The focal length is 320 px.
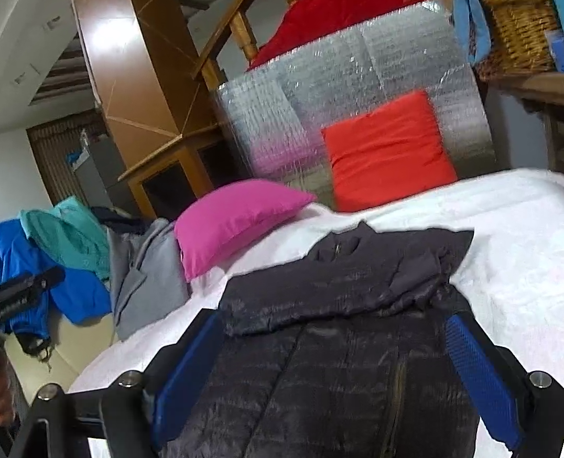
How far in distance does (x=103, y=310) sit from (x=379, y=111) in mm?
1121

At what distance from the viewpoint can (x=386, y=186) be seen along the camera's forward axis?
3.092 ft

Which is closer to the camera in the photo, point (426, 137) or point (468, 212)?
point (468, 212)

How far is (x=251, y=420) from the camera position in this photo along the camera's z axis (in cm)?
36.1

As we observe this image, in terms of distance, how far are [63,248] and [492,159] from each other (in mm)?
1531

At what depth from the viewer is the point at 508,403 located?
56 millimetres

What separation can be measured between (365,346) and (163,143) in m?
1.123

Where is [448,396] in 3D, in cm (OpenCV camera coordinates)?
(15.8, 16.9, 25.6)

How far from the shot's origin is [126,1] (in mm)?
991

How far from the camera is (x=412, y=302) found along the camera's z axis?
41.0 centimetres

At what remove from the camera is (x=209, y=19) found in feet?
11.943

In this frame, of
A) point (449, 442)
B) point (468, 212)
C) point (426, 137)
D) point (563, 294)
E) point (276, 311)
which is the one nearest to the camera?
point (449, 442)

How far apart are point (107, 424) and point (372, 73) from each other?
1.187 m

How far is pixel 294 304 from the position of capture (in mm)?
526

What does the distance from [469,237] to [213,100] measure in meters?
1.151

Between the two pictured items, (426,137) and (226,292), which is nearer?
(226,292)

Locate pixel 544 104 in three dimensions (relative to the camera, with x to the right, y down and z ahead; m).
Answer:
(0.909, -0.449, 0.793)

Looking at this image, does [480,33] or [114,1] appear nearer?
[480,33]

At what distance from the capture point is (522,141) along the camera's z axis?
92.2 cm

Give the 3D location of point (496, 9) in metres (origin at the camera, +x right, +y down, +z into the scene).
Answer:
(0.466, -0.512, 0.484)

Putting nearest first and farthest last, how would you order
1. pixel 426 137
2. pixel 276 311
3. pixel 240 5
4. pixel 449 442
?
pixel 449 442, pixel 276 311, pixel 426 137, pixel 240 5

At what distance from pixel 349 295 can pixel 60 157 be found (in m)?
5.085

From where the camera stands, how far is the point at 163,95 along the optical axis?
1125mm
